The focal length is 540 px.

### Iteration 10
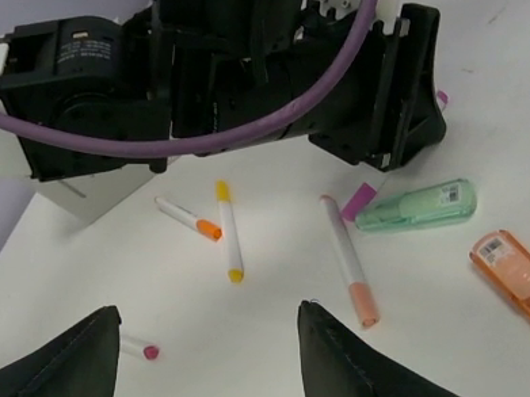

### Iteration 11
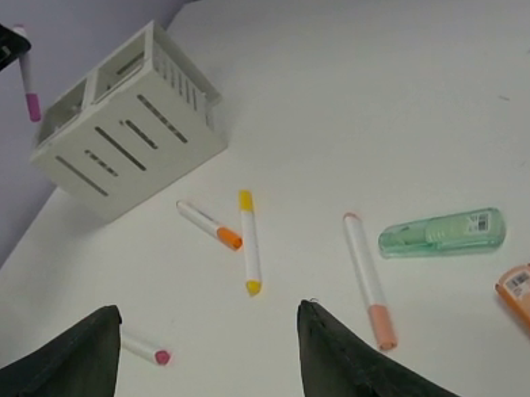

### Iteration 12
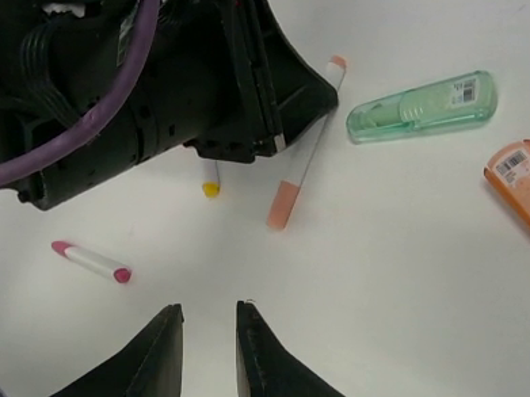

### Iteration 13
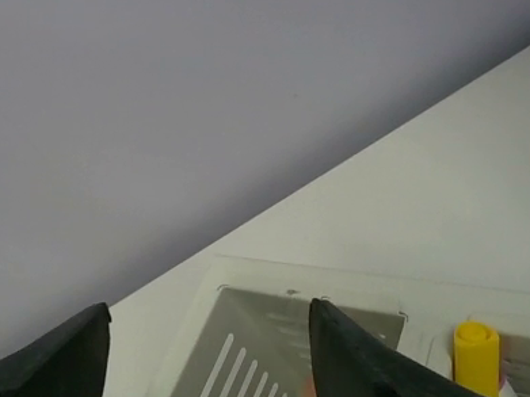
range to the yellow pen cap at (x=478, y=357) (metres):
0.15
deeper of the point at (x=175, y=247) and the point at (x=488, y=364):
point at (x=175, y=247)
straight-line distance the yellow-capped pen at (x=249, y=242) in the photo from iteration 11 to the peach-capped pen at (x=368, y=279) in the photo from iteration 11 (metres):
0.13
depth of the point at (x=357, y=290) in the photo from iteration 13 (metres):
0.19
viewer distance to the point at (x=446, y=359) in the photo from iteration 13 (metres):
0.16
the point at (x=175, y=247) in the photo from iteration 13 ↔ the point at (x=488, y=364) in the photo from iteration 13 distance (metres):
0.30
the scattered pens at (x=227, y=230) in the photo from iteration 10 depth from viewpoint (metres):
0.49
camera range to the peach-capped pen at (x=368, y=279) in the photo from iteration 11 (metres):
0.39
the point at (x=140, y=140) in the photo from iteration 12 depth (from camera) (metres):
0.25
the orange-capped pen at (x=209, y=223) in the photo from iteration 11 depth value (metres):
0.53
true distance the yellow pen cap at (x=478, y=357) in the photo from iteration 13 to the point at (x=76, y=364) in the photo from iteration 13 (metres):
0.11
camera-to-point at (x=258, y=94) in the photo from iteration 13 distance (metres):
0.38
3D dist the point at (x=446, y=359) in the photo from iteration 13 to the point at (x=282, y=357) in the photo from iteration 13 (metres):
0.09
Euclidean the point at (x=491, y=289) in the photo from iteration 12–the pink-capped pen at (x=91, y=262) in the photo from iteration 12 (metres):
0.32
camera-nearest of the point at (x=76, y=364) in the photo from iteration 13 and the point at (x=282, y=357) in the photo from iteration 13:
point at (x=76, y=364) in the photo from iteration 13
